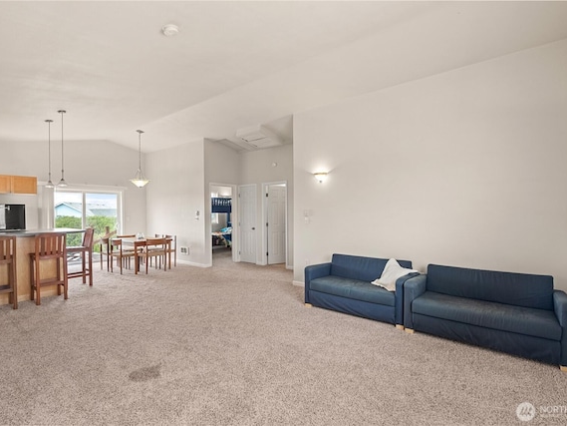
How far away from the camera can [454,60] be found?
12.2 ft

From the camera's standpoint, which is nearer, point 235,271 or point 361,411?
point 361,411

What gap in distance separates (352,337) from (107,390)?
2.25 m

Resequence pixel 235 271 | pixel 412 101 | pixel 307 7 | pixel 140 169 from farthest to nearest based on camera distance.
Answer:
pixel 140 169 > pixel 235 271 > pixel 412 101 > pixel 307 7

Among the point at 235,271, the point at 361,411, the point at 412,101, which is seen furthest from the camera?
the point at 235,271

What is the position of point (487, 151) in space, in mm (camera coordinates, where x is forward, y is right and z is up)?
(3694, 2400, 725)

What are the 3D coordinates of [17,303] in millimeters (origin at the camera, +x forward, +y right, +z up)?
(4572, -3760, -1283)

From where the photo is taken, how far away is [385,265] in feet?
14.0

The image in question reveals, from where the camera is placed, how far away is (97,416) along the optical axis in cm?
211

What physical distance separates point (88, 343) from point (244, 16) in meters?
3.53

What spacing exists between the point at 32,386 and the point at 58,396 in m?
0.33

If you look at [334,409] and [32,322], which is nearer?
[334,409]

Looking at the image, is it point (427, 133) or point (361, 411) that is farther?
point (427, 133)

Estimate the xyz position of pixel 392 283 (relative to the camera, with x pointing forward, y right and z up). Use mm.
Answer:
(3844, 1322, -859)

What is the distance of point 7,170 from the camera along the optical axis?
6.82 m

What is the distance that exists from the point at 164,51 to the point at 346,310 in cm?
369

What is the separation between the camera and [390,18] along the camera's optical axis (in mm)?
3068

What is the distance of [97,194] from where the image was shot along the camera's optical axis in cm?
820

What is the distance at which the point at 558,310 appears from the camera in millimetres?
2692

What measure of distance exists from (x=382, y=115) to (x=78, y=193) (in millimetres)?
7329

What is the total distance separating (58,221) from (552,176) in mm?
9200

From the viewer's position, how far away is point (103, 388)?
96.0 inches

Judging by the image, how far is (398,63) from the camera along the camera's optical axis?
12.8ft
